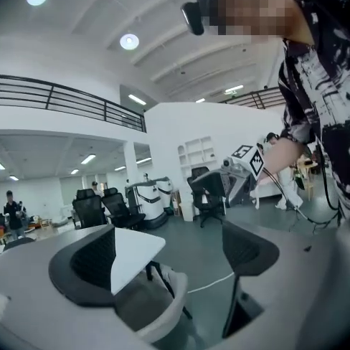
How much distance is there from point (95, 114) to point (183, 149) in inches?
109.41

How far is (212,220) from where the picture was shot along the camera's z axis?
2208mm

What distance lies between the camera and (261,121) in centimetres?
229.2

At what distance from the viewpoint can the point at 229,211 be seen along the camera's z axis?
95.78 inches

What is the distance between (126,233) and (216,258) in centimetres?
113.7

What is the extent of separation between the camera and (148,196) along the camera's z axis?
2.404 m

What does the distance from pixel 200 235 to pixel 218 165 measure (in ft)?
6.000

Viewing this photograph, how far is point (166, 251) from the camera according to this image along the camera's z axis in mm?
1455

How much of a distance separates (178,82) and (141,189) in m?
6.842

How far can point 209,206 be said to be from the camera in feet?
6.447

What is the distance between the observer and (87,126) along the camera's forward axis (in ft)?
6.646

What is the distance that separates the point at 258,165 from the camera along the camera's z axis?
245mm

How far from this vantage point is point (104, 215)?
1795 mm

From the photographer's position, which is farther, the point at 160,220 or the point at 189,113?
the point at 189,113

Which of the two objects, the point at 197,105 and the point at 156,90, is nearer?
the point at 197,105

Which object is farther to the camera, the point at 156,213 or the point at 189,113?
the point at 189,113

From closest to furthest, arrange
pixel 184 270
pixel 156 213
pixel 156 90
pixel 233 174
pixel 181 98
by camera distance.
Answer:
pixel 233 174 → pixel 184 270 → pixel 156 213 → pixel 156 90 → pixel 181 98

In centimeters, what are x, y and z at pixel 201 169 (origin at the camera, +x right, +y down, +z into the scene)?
(47.2, -9.6, 193.0)

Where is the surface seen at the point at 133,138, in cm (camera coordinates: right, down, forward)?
(-136.0, -120.2, 333.5)

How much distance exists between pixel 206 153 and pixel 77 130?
128.86 inches

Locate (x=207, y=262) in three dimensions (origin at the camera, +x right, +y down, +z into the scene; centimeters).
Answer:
(40.6, 106.3, 110.2)

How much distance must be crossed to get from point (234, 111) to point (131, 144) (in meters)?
3.200

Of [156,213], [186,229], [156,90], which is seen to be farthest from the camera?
[156,90]
